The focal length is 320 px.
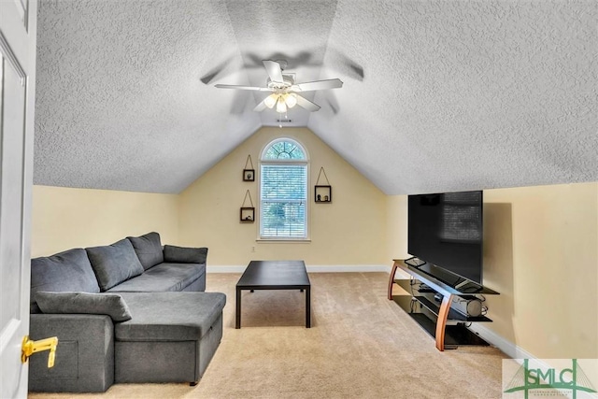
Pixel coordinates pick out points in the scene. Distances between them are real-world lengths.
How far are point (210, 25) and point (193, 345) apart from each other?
2.32m

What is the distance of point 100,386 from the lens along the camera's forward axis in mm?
2100

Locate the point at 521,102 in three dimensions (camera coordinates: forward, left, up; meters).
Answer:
(1.86, -1.31, 0.57)

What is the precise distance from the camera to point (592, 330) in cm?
196

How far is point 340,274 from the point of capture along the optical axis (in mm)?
5723

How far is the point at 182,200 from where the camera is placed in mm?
5922

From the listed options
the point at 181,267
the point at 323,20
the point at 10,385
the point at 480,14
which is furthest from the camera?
the point at 181,267

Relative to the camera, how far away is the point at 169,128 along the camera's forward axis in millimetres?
3455

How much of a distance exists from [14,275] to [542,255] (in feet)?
9.80

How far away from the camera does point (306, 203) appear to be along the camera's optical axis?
5.97 metres

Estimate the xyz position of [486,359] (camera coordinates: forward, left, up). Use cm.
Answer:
(263, -156, -133)

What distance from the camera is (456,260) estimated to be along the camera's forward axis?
307 centimetres

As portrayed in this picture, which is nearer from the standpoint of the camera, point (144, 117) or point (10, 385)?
point (10, 385)

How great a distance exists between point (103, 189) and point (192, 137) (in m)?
1.22

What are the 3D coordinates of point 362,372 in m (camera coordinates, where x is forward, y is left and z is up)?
(2.41, -0.48, -1.32)

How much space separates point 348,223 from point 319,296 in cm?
196

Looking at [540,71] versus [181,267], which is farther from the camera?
[181,267]

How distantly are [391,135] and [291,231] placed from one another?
3.06m

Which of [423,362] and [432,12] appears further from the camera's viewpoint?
[423,362]

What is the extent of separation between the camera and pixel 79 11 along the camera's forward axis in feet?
5.48

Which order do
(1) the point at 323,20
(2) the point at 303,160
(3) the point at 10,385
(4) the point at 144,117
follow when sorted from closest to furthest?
(3) the point at 10,385 < (1) the point at 323,20 < (4) the point at 144,117 < (2) the point at 303,160

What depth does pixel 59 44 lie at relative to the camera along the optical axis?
1.77m

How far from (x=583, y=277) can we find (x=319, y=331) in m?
2.15
